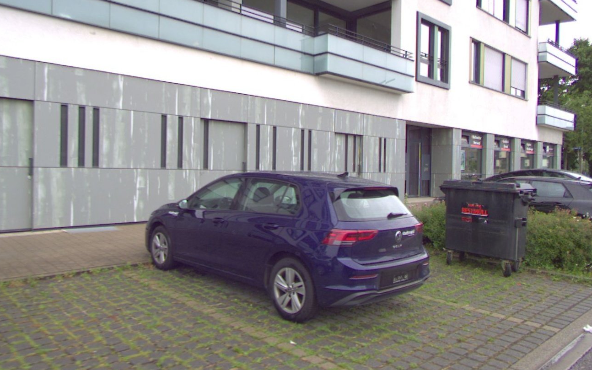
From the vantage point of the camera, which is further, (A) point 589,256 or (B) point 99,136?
(B) point 99,136

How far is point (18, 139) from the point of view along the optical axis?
26.9 feet

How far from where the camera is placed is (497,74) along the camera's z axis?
2420 cm

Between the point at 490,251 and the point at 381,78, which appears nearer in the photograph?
the point at 490,251

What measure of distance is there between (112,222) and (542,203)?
9278 millimetres

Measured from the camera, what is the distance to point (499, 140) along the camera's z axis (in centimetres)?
2527

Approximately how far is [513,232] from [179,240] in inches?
194

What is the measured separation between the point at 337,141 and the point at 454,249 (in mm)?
7916

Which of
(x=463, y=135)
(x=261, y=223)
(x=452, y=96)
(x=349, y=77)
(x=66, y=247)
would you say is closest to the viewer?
(x=261, y=223)

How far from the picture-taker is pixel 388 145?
56.2ft

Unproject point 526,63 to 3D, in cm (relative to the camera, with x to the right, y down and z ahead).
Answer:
(1292, -660, 2712)

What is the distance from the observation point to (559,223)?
7.77m

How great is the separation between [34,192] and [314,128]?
27.3 feet

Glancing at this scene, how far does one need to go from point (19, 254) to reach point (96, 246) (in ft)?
3.89

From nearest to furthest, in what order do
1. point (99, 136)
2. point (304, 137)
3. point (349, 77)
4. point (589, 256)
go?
point (589, 256), point (99, 136), point (304, 137), point (349, 77)

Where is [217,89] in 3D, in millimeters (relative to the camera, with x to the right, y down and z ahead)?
(-1994, -2350, 11401)

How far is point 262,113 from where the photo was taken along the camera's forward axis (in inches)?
494

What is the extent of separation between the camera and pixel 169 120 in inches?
411

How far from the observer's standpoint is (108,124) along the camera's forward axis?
9311mm

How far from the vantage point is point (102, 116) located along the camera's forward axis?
9216mm

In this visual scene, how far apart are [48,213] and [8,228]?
75 centimetres

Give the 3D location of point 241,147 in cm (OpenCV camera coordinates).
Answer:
(-148, -99, 1225)

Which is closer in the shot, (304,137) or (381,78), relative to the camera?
(304,137)
